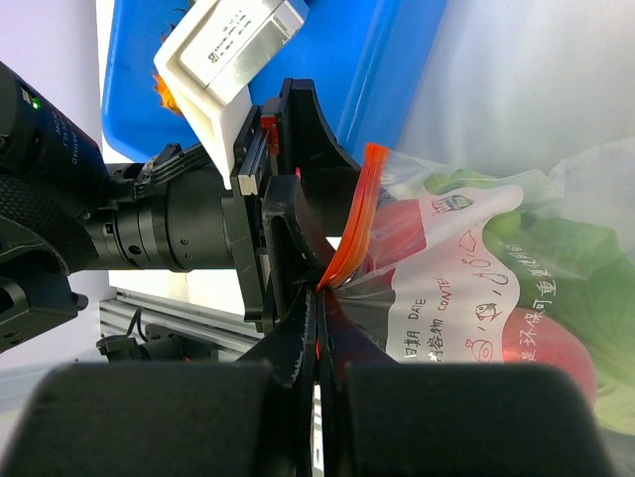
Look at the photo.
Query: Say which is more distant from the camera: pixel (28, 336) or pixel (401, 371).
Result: pixel (28, 336)
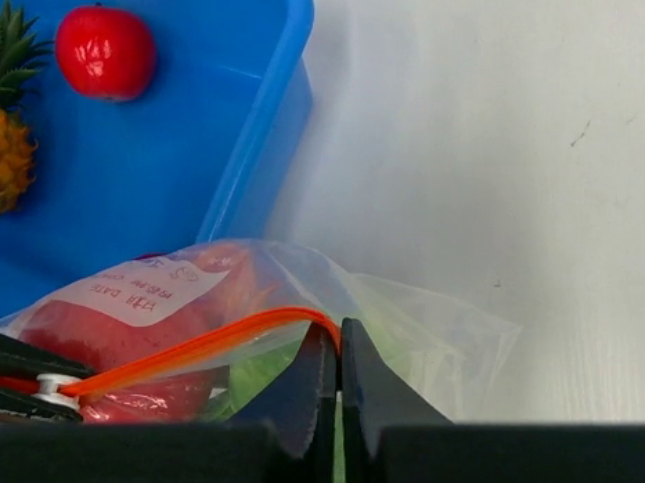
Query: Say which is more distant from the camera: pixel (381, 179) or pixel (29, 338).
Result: pixel (381, 179)
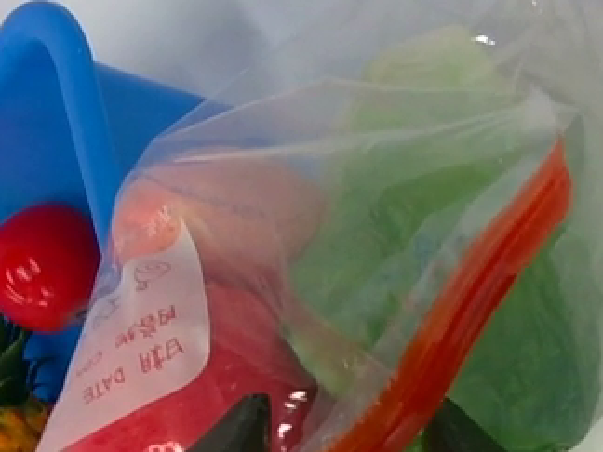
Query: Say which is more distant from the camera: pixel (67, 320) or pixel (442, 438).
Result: pixel (67, 320)
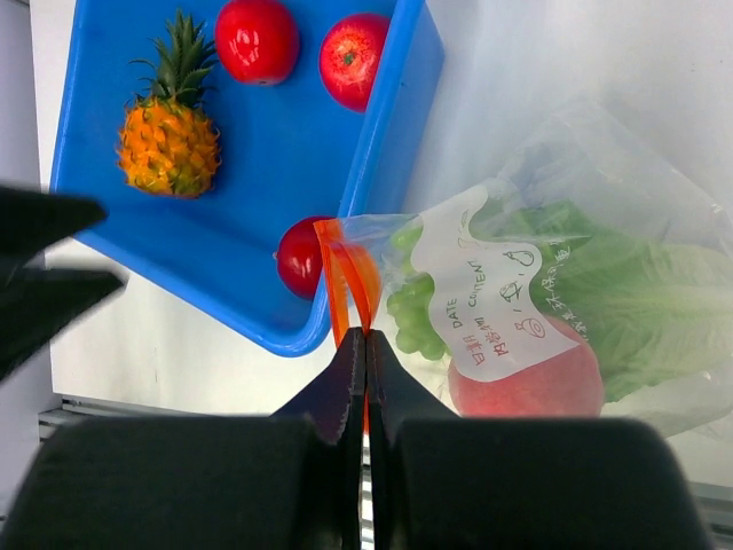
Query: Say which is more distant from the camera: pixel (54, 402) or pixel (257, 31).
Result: pixel (54, 402)
